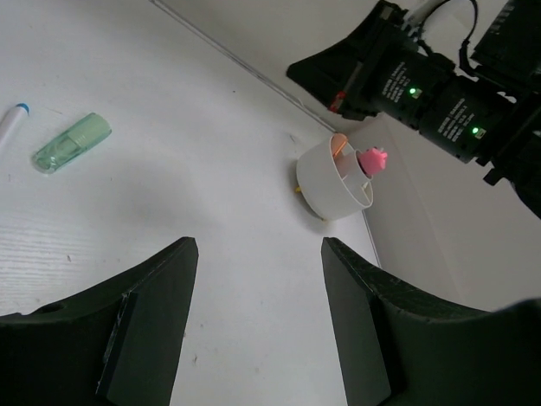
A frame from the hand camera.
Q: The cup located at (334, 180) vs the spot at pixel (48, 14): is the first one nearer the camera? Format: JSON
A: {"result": false}
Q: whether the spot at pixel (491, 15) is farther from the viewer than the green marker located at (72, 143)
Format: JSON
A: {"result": true}
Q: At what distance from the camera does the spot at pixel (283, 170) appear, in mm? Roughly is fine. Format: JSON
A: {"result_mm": 626}
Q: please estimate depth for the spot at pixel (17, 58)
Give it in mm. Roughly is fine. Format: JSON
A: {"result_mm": 316}
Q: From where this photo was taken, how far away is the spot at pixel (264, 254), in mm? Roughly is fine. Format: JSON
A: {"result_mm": 482}
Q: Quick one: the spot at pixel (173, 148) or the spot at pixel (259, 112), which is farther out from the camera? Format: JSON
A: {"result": "spot at pixel (259, 112)"}
